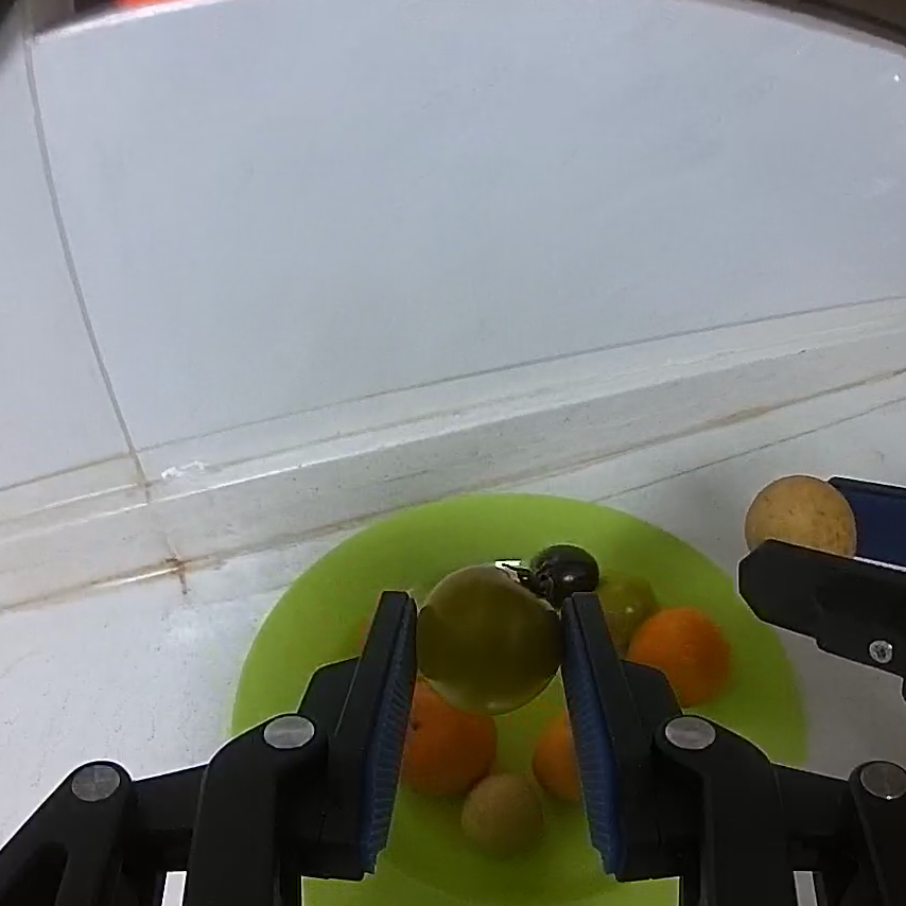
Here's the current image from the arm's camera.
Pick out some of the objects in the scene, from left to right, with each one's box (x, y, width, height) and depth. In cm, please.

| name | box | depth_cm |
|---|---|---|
| orange fruit | [401, 680, 95, 117] | 20.1 |
| dark round fruit | [529, 544, 70, 65] | 27.0 |
| orange fruit | [532, 713, 49, 89] | 20.3 |
| orange fruit | [627, 607, 103, 101] | 22.6 |

